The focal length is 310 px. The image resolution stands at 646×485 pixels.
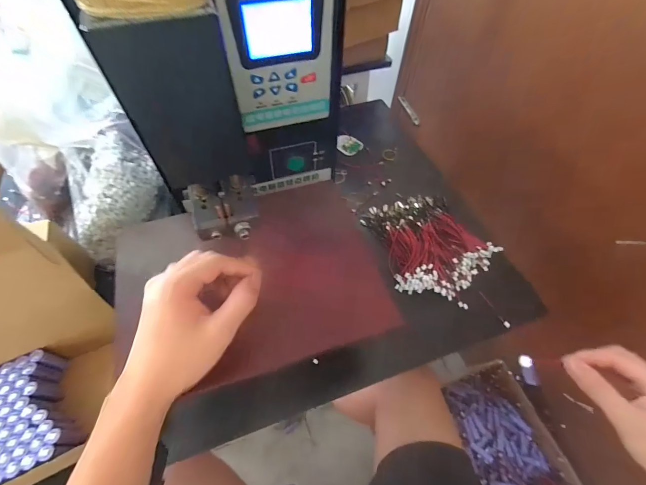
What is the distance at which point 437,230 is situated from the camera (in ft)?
1.69

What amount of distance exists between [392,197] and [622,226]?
44.7 centimetres

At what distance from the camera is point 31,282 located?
0.35m

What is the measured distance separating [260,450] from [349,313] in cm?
80.1

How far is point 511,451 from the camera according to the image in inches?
28.29

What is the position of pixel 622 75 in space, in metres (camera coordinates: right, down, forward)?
(0.511, -0.284, 0.528)

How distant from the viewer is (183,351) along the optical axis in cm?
23.6

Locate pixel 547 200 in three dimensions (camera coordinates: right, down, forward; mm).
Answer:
(536, -99, 736)

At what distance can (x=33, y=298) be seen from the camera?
14.16 inches

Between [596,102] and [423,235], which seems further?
[596,102]

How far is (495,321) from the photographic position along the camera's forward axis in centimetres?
44.9

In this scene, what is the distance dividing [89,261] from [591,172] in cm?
93.1

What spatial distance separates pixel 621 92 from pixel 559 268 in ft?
1.23

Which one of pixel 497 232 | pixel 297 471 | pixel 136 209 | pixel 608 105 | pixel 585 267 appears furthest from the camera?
pixel 497 232

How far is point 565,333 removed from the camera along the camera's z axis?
717mm

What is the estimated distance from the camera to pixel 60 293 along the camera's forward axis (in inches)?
14.97

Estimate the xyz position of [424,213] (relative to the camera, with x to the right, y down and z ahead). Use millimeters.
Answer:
(179, -51, 545)

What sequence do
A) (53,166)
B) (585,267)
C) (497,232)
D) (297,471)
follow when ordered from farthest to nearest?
(497,232), (297,471), (585,267), (53,166)

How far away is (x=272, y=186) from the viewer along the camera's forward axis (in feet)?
1.52

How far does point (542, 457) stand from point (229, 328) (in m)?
0.87

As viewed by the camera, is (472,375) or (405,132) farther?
(405,132)

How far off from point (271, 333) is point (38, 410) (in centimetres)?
26.0

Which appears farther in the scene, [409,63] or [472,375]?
[409,63]
